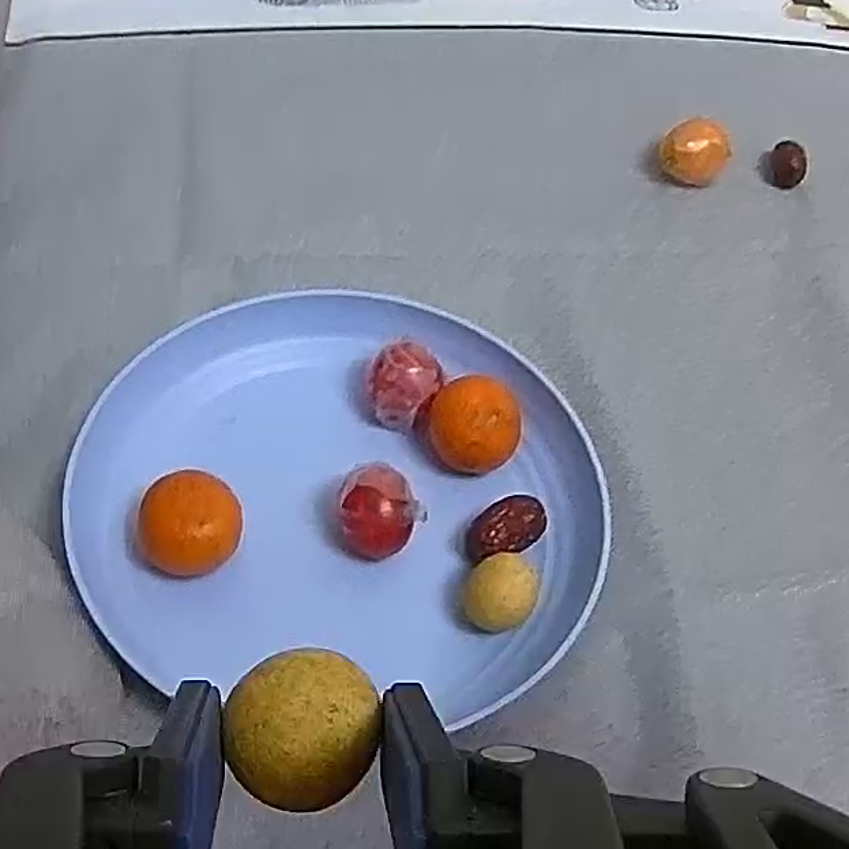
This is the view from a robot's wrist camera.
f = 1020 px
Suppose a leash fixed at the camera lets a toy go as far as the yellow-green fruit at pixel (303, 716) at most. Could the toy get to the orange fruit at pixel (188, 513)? No.
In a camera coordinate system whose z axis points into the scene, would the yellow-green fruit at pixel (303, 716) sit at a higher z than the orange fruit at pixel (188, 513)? No.
